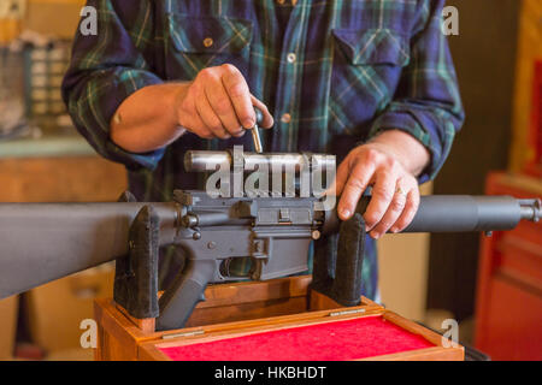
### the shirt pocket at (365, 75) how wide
Around 0.3ft

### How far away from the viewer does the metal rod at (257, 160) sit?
Around 4.0ft

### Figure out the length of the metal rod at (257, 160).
Around 0.6ft

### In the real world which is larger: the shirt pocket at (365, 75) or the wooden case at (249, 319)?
The wooden case

